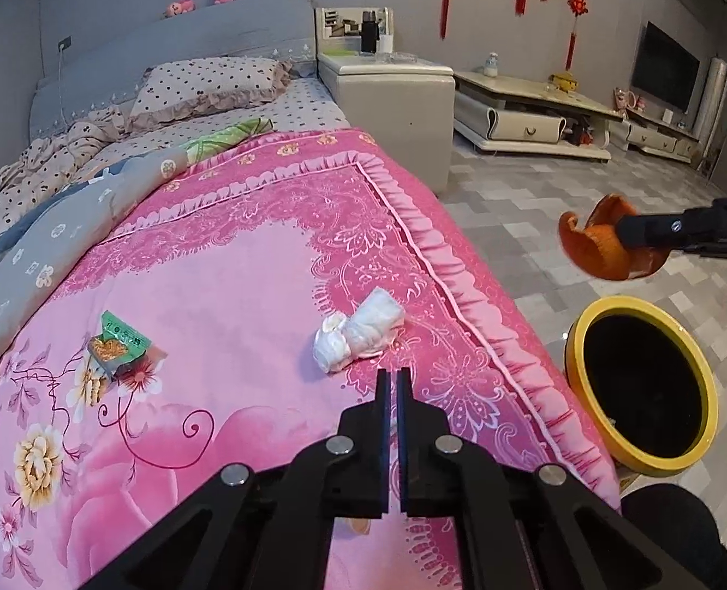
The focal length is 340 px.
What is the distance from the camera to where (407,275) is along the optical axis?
1.183ft

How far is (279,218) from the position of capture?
18.00 inches

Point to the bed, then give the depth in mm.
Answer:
(261, 266), 390 mm

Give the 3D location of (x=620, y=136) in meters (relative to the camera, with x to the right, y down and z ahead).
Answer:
(2.550, -1.623, 2.360)

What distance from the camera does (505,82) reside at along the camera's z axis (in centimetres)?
179.8

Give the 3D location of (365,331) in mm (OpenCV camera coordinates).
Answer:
(1, 30, 279)

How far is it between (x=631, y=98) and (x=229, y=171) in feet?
12.909

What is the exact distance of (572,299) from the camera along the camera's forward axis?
101.3 cm

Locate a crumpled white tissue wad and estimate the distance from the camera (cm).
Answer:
(358, 335), 27.8 cm

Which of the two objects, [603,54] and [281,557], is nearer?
[281,557]

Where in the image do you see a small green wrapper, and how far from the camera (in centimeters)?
(119,345), 28.3 centimeters

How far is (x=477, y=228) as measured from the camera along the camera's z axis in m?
1.298

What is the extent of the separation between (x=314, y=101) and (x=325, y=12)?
3.220 ft

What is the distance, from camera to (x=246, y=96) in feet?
3.955

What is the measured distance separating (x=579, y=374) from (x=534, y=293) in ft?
2.658

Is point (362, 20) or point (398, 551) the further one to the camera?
point (362, 20)

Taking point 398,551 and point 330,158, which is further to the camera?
point 330,158

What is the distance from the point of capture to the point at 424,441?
0.270 ft

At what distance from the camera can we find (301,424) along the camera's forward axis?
0.247 m

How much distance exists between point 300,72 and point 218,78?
1.699 ft
